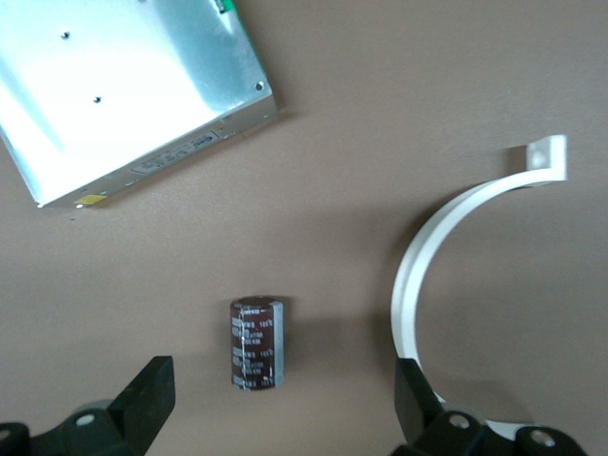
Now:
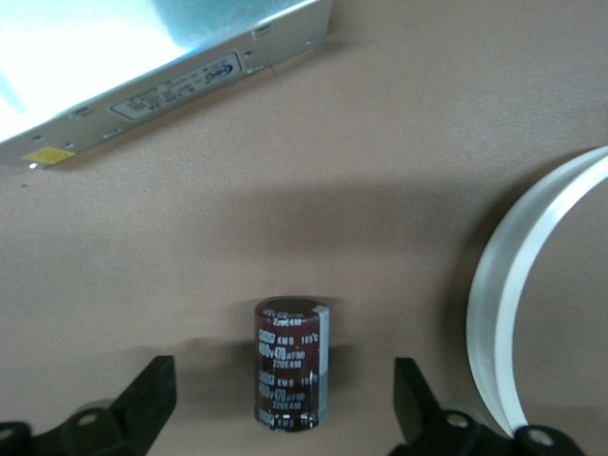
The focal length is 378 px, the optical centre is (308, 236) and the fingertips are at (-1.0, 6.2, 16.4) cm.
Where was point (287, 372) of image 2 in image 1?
[250, 347]
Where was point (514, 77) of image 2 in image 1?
[419, 133]
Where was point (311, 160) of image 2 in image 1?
[272, 197]
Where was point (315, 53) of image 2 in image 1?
[272, 122]
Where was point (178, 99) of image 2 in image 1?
[176, 158]
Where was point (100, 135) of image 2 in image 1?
[124, 184]
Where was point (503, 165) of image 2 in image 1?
[414, 196]
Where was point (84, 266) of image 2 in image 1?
[113, 275]
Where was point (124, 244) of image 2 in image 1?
[140, 259]
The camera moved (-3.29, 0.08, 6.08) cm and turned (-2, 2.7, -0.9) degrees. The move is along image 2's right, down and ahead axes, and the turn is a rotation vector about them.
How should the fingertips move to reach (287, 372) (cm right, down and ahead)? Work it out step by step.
Same point in image 1: (250, 347)
Lens distortion: small
With the camera's turn undone = (250, 347) rotated by (2, -2.7, 0.9) degrees = (231, 333)
Shift in x = 231 - 287 = -56 px
Pixels from centre = 231 - 308 = -77 px
Depth = (focal length * move right - pixels from centre * move ahead) / shift = (378 * (-3.29) - (-77) * 6.08) / (-56) = (-1243.62 - (-468.16)) / (-56) = -775.46 / (-56) = 13.8 cm
Right of the camera = (x - centre x) * depth / focal length = (287 - 308) * 13.8 / 378 = -0.8 cm
Down from the camera = (y - centre y) * depth / focal length = (372 - 236) * 13.8 / 378 = 5.0 cm
From the fingertips = (right, down, depth) - fingertips = (-0.8, 5.0, 13.8) - (-1.0, 6.2, 16.4) = (0.2, -1.2, -2.6) cm
Between the fingers? maybe
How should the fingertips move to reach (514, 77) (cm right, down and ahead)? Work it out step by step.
Same point in image 1: (419, 133)
Lens distortion: small
With the camera's turn undone = (419, 133) rotated by (2, -2.7, 0.9) degrees = (403, 122)
Shift in x = 403 - 514 = -111 px
Pixels from centre = 403 - 308 = 95 px
Depth = (focal length * move right - pixels from centre * move ahead) / shift = (378 * (-3.29) - 95 * 6.08) / (-111) = (-1243.62 - 577.6) / (-111) = -1821.22 / (-111) = 16.4 cm
Right of the camera ~ 9.1 cm
Down from the camera ~ -7.0 cm
From the fingertips = (right, down, depth) - fingertips = (9.1, -7.0, 16.4) - (-1.0, 6.2, 16.4) = (10.1, -13.2, 0.0) cm
Between the fingers? no
